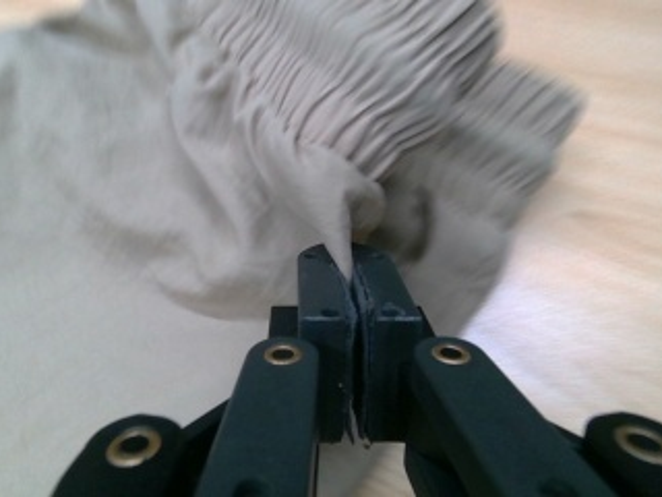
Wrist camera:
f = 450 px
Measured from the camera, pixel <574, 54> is 8.5 inches away.
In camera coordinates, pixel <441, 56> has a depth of 4.8 inches.
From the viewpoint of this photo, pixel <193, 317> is 6.2 inches away.
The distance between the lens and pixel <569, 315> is 6.1 inches.
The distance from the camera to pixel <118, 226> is 6.8 inches.
